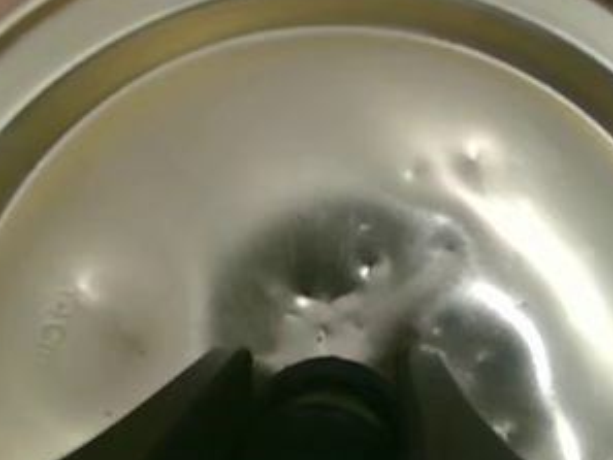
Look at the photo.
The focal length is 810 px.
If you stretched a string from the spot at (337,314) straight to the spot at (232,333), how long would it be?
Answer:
roughly 1.9 cm
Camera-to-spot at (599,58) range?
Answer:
roughly 13.0 cm
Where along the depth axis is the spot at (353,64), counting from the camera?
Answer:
roughly 13.9 cm
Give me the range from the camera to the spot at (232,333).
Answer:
roughly 14.6 cm
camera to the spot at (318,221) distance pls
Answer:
roughly 14.3 cm
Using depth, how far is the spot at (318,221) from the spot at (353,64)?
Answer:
roughly 2.8 cm
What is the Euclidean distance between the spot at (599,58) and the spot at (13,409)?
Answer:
roughly 11.8 cm
